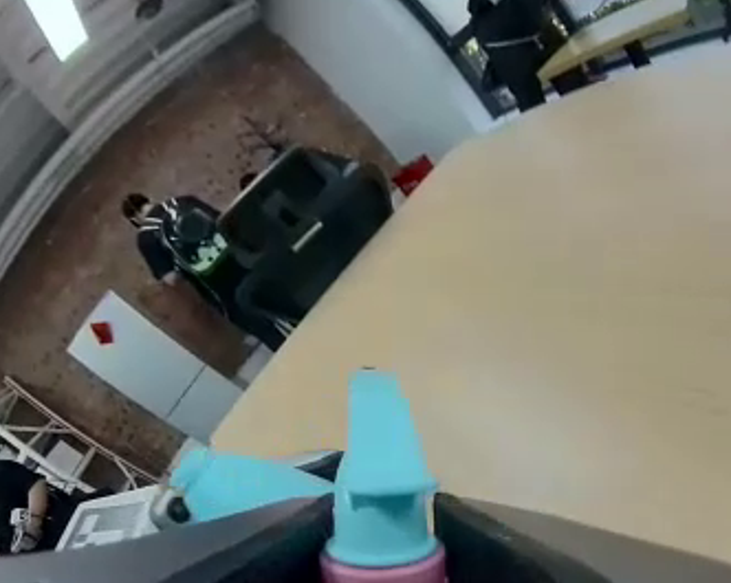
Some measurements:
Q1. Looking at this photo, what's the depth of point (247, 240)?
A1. approximately 0.81 m

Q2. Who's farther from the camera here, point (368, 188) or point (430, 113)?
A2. point (430, 113)

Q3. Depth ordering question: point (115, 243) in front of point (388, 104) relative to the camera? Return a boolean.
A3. true

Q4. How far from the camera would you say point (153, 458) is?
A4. approximately 2.61 m

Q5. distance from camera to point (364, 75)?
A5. approximately 2.78 m

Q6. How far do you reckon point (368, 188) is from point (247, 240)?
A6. approximately 0.34 m

